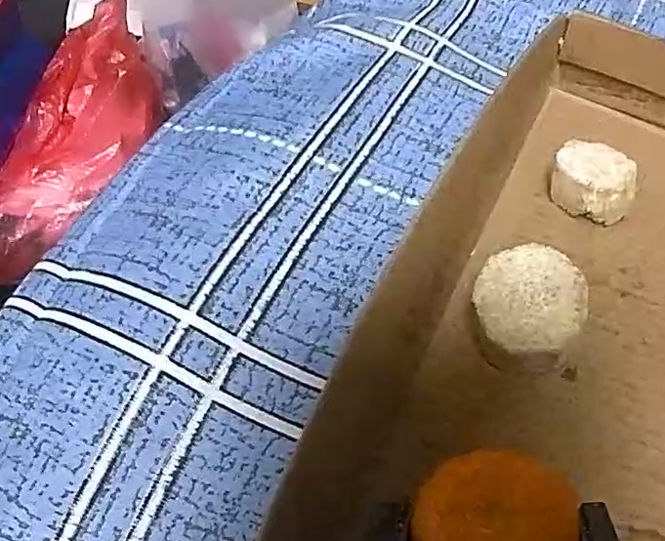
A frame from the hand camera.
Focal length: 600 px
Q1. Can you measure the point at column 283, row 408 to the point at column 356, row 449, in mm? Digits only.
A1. 28

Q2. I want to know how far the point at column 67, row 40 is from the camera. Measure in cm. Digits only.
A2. 51.3

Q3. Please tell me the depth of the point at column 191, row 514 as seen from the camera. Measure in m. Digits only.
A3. 0.133

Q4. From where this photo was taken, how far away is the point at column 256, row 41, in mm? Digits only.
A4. 647

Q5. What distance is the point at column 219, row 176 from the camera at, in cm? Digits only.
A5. 19.2

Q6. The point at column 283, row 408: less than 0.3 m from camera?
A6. Yep.

